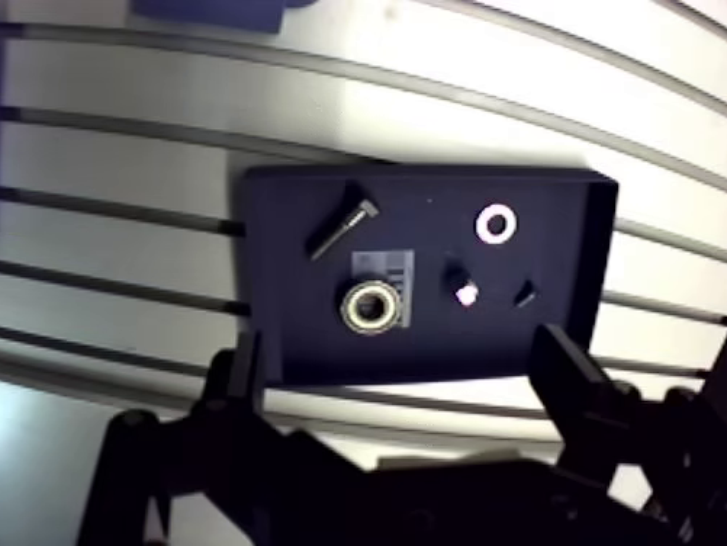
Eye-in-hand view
<question>From the camera, how far is pixel (x=0, y=150), in cm? Digits only.</question>
<answer>27.3</answer>
<question>Is the bearing near (x=372, y=305) or is pixel (x=309, y=86) the farther one from the camera?</question>
<answer>bearing near (x=372, y=305)</answer>
<question>Pixel (x=395, y=305) is how far from the camera, in cm? Digits only.</question>
<answer>32.6</answer>
<question>In the actual world, the black tray near (x=269, y=218) is how far from the bearing near (x=372, y=305), in cm? Digits only.</question>
<answer>8.0</answer>
<question>If you measured from the camera, would pixel (x=527, y=402) or the black tray near (x=269, y=218) be closer?</question>
<answer>black tray near (x=269, y=218)</answer>
<question>I'd like the distance from the camera to pixel (x=263, y=231). Answer in cm. Digits only.</question>
<answer>30.2</answer>
